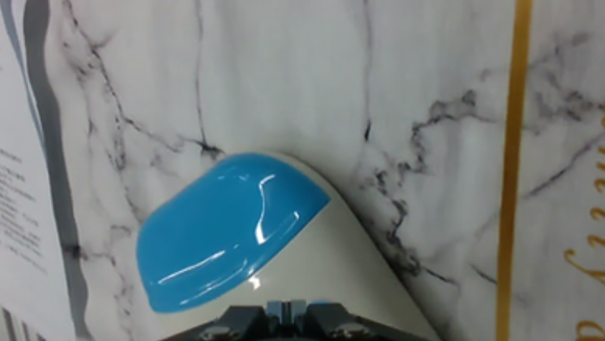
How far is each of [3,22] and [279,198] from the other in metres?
0.200

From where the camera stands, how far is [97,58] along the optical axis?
0.373 m

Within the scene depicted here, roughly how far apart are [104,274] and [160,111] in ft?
0.498

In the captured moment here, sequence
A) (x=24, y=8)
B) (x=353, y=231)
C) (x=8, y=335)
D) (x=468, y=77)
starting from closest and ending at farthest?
(x=468, y=77) < (x=353, y=231) < (x=24, y=8) < (x=8, y=335)

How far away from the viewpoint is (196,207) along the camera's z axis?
33.9cm

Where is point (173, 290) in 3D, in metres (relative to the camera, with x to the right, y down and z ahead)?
(-0.066, 0.061, 0.363)

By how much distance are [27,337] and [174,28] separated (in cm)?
35.4

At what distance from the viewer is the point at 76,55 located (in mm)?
381

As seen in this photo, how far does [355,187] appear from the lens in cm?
31.0

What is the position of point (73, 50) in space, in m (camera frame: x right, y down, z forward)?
(-0.125, -0.065, 0.380)

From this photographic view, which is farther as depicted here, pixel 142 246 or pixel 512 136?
pixel 142 246

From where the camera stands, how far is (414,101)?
0.274 m

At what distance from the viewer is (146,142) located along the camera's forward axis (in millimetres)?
380

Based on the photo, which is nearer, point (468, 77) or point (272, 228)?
point (468, 77)

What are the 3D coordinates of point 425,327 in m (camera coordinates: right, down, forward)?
(0.053, 0.068, 0.311)

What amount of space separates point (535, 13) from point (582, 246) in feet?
0.290

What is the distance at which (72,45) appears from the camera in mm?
380

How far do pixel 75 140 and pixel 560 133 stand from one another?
0.283 m

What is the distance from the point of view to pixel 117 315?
477 millimetres

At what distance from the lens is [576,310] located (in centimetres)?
27.5

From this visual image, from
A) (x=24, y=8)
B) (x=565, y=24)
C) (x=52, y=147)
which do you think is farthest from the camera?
(x=52, y=147)

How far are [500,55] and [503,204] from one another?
0.060m

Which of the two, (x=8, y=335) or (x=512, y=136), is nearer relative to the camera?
(x=512, y=136)
